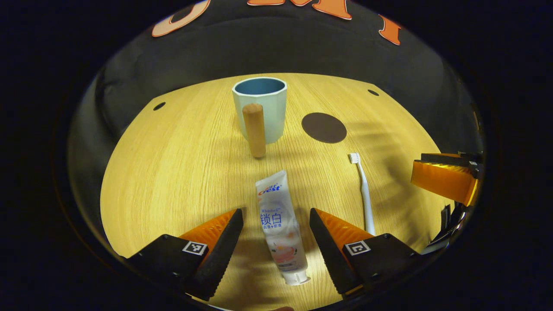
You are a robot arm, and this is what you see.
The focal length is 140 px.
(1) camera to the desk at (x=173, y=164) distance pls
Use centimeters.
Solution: Estimated at 21 cm.
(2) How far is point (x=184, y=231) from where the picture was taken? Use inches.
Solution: It's about 6 in away.
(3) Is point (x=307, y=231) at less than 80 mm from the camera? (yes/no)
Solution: No
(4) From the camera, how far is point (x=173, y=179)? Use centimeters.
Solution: The depth is 19 cm.
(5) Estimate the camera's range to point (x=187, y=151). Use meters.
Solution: Looks like 0.23 m.
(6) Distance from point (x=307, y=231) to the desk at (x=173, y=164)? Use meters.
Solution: I'd say 0.26 m.
